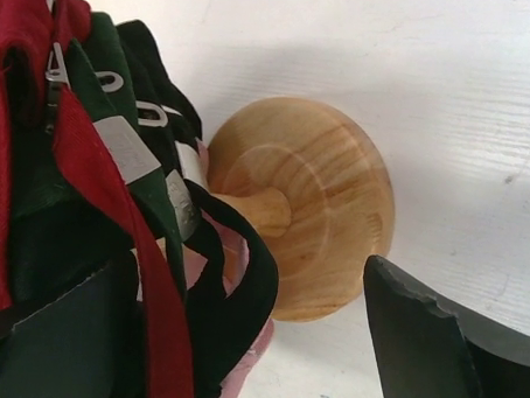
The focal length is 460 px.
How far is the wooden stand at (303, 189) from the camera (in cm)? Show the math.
True span ≈ 14.0 cm
Edges: (259, 100), (356, 295)
Span in the image = sqrt((356 - 259)^2 + (295 - 100)^2) = 218 px
Depth = focal length * true span / span in the image = 460 * 14.0 / 218 = 29.5 cm
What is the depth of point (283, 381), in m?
0.355
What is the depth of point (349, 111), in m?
0.296
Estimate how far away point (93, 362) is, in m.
0.114
